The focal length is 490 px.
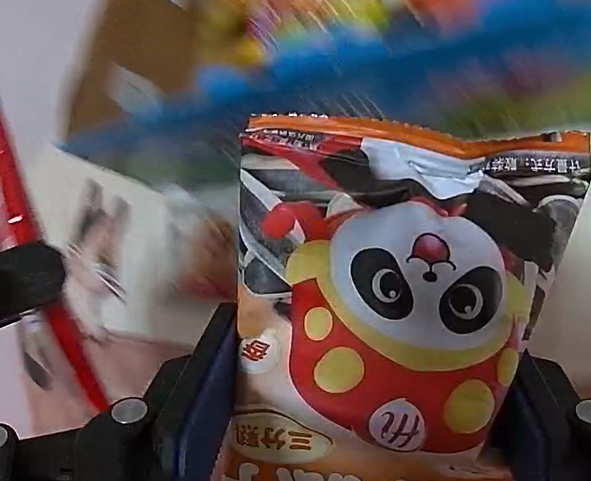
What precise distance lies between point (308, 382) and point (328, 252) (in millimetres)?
25

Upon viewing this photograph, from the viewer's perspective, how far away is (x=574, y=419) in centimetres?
7.1

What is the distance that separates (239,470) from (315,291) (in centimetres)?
4.2

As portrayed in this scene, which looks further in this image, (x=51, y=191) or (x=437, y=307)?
(x=51, y=191)

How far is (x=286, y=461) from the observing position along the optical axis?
9.3cm

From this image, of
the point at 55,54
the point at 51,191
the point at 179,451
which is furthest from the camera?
the point at 55,54

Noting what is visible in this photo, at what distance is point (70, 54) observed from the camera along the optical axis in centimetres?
116.1

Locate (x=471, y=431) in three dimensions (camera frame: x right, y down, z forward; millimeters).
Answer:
(32, 37, 85)

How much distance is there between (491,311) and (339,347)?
0.093ft

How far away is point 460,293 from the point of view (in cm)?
8.3

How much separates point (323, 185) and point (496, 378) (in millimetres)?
48

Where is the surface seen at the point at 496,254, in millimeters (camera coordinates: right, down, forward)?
(35, 3, 81)

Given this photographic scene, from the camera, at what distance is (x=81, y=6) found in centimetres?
117.9

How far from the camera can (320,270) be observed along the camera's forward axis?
9.0cm

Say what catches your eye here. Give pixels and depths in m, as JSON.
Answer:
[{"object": "panda", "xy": [395, 331], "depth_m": 0.087}]

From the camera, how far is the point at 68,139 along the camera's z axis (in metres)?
0.318

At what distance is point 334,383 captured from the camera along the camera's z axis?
9.0 centimetres

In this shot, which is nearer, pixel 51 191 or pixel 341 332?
pixel 341 332
